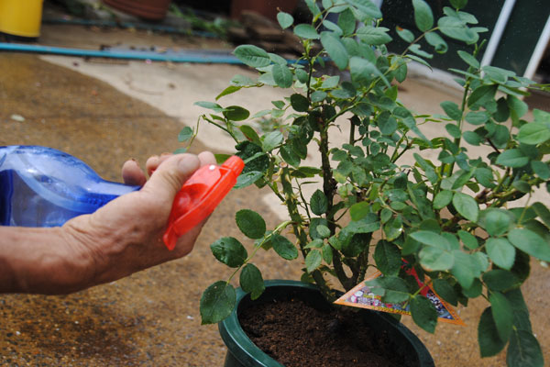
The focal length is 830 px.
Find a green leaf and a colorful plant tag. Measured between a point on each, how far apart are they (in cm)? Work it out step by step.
Green leaf: at (501, 315), depth ≈ 61.7 cm
Colorful plant tag: at (378, 305), depth ≈ 75.9 cm
Gap across the image ≈ 7.5 cm
Depth gap = 75.9 − 61.7 = 14.2 cm
Distance = √(gap across the image² + depth gap²) = √(7.5² + 14.2²) = 16.1 cm
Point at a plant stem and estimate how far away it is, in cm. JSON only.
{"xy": [302, 232], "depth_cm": 83.5}
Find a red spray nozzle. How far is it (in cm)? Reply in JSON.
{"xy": [201, 197], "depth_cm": 69.8}
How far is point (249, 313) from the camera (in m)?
0.889
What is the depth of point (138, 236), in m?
0.709
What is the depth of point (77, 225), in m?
0.705
